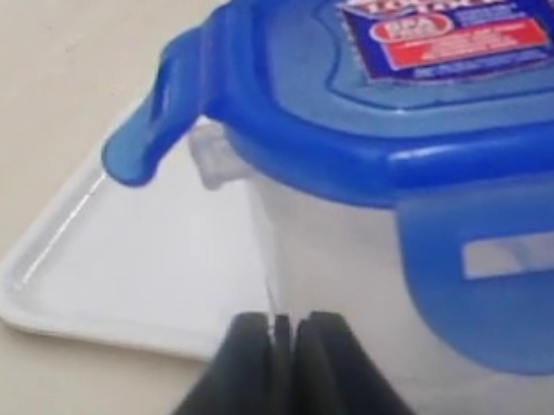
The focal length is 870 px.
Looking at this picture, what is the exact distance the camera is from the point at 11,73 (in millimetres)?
520

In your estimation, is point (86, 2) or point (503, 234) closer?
point (503, 234)

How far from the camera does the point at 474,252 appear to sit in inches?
4.53

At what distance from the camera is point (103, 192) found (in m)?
0.410

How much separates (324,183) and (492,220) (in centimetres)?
2.3

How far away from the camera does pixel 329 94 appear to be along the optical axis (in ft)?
0.412

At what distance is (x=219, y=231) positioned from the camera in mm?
381

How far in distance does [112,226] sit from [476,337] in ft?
0.943

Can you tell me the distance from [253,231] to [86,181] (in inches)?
3.44

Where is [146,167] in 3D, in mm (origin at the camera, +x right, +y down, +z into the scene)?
(-21, -6, 139)

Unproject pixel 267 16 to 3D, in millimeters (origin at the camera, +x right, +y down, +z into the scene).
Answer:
(-2, -32, 147)

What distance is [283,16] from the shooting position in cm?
14.7

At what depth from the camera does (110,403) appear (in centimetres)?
31.5

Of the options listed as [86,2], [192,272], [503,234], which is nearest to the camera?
[503,234]

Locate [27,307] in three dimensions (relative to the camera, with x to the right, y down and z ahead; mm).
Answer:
(-98, 39, 349)

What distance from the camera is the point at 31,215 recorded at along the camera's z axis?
0.408 meters

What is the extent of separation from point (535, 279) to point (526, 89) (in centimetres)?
2.6

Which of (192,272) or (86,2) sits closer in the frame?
(192,272)

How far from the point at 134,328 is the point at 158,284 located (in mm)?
28

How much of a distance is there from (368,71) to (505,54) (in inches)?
0.82

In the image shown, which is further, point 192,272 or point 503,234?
point 192,272

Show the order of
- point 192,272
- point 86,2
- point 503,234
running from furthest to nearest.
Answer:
point 86,2
point 192,272
point 503,234

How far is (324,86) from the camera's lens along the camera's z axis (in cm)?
12.7
